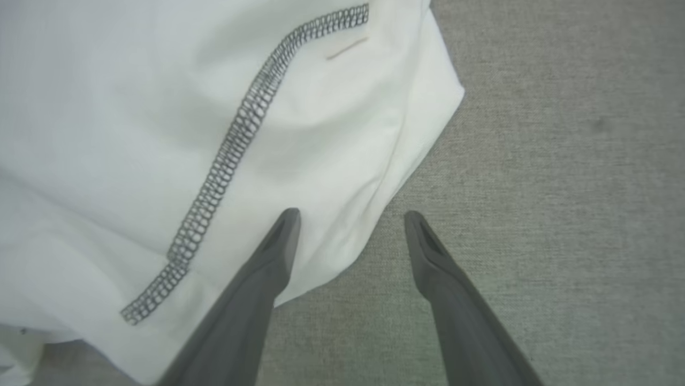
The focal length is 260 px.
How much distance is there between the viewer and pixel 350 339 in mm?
110

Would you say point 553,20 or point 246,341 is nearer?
point 246,341

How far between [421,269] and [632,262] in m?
0.104

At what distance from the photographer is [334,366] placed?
0.354ft

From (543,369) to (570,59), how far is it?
0.478ft

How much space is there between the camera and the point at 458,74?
0.129m

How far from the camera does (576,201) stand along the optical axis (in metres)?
0.115

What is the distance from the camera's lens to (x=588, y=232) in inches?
4.40

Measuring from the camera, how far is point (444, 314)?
0.233ft

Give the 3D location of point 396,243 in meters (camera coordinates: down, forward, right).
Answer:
(0.023, 0.118, 0.024)

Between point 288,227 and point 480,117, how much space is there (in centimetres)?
10.3

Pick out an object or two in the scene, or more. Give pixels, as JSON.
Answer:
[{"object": "cloth", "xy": [161, 108]}]

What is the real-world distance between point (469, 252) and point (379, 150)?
0.059m

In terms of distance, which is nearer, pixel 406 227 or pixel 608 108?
pixel 406 227

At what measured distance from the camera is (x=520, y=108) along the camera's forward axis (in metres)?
0.125

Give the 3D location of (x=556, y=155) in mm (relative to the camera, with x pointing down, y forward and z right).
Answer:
(-17, 119, 99)

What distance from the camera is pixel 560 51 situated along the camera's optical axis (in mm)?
129

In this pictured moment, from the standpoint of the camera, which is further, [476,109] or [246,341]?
[476,109]
